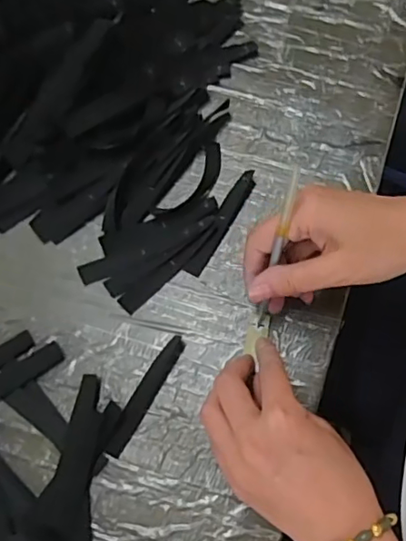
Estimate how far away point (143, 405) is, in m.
0.382
